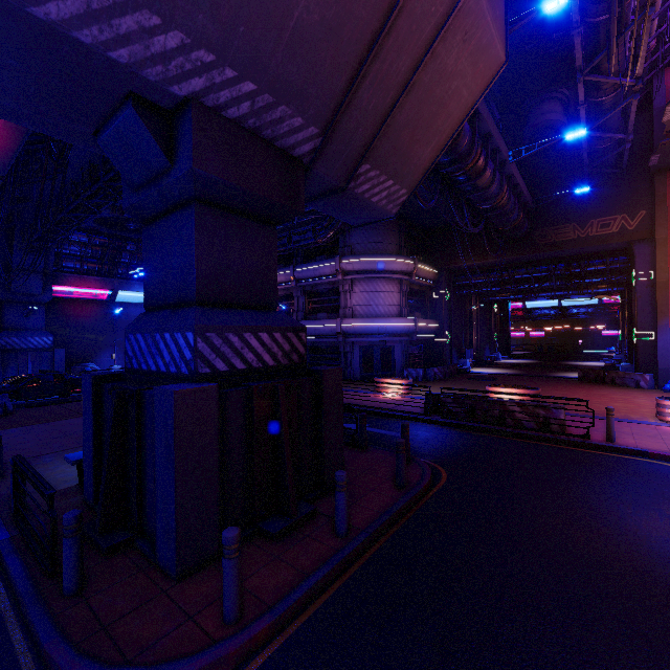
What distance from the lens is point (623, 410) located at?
14414mm

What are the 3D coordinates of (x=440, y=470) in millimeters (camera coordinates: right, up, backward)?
(2797, -3604, -8906)

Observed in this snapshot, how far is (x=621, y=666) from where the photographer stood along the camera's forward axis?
3.63 meters

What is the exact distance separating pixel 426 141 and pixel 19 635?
12.5m

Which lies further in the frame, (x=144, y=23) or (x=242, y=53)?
(x=242, y=53)

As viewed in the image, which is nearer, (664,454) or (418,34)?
(418,34)

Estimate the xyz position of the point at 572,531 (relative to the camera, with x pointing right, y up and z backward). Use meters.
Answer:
(4.32, -3.58, -6.11)

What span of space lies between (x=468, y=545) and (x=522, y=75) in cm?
2599

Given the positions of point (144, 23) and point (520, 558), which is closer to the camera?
point (144, 23)

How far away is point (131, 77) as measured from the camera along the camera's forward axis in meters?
5.10

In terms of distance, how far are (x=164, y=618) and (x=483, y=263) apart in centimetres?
2966

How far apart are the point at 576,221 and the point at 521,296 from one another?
15.3m

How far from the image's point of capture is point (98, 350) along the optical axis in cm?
2991

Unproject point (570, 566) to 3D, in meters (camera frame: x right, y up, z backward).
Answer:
(3.64, -3.59, -5.18)

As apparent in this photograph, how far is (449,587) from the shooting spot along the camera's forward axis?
4.79 metres

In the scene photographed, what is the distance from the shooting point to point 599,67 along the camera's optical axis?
13.6 m

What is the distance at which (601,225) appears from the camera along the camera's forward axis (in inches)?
887

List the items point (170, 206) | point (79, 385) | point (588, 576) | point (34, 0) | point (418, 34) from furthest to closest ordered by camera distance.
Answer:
1. point (79, 385)
2. point (418, 34)
3. point (170, 206)
4. point (588, 576)
5. point (34, 0)

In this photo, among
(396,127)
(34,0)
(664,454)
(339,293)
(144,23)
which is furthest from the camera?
(339,293)

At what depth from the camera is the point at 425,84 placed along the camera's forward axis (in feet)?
26.7

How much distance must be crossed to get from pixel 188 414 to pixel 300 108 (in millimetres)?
6212

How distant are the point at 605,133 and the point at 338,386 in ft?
69.0

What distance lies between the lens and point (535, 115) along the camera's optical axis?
23.1 metres
